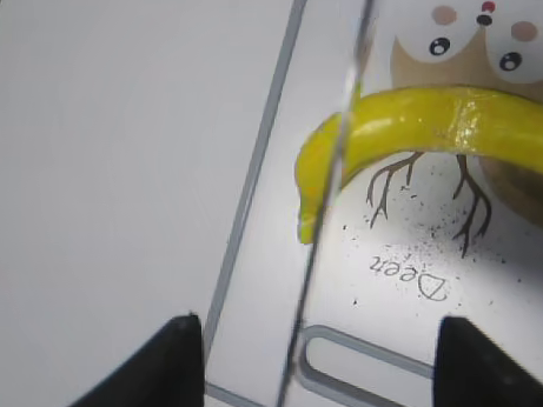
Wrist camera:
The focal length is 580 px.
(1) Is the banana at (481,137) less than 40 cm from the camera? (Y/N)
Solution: Y
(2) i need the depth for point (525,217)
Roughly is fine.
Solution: 30 cm
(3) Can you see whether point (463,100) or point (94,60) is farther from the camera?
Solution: point (94,60)
